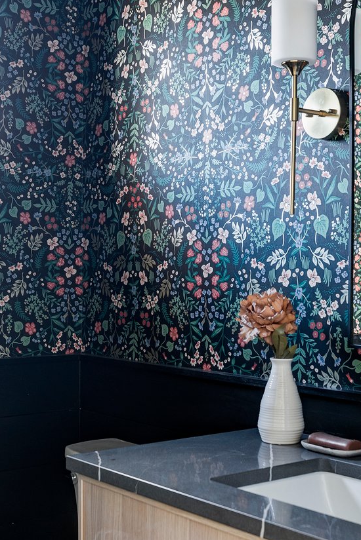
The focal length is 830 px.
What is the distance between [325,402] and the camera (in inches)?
77.9

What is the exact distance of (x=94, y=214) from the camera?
9.46 feet

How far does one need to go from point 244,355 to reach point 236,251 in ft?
0.93

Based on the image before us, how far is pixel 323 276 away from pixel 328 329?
0.13 meters

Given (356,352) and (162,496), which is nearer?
(162,496)

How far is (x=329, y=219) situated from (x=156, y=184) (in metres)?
0.74

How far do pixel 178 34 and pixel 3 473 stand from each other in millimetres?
1491

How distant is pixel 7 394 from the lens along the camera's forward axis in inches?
106

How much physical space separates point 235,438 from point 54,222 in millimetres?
1171

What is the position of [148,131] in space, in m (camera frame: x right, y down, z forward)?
(-0.10, -0.44, 2.62)

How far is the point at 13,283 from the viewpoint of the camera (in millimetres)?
2743

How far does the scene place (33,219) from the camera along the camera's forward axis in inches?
110

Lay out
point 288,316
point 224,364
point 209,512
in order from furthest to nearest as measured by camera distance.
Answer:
point 224,364 → point 288,316 → point 209,512

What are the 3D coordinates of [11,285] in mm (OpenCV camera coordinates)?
(-559, 51, 2737)

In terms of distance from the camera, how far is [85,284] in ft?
9.56

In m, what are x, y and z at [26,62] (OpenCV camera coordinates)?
(-0.52, -0.70, 2.79)

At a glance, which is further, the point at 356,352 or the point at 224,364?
the point at 224,364

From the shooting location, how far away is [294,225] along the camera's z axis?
209 cm

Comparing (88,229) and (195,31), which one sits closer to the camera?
(195,31)

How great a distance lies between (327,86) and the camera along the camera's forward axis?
2008 millimetres

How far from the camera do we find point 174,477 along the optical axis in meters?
1.59

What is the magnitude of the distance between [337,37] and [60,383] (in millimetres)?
1487

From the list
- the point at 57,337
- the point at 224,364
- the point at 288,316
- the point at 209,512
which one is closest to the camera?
the point at 209,512
